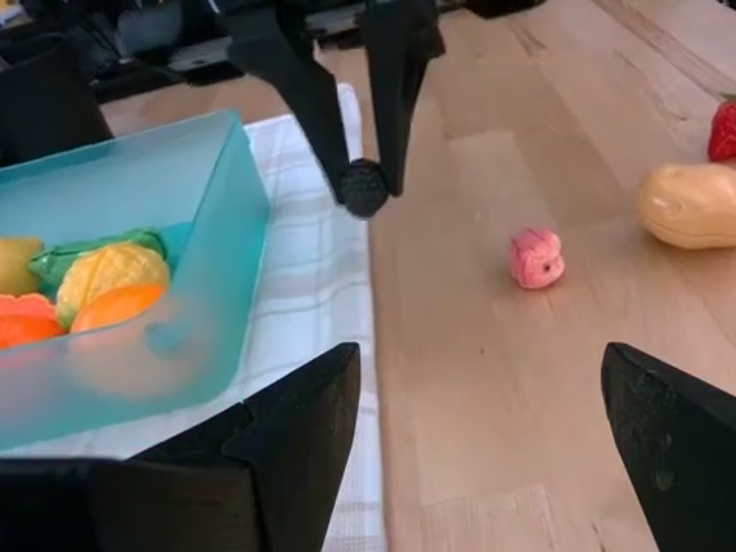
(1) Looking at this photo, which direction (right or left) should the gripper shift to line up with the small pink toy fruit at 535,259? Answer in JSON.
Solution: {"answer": "right"}
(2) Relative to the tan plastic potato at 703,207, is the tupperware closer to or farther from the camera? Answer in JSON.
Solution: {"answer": "farther"}
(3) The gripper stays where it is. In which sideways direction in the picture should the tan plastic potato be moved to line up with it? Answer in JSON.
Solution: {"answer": "left"}
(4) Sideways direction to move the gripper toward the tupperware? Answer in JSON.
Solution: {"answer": "left"}
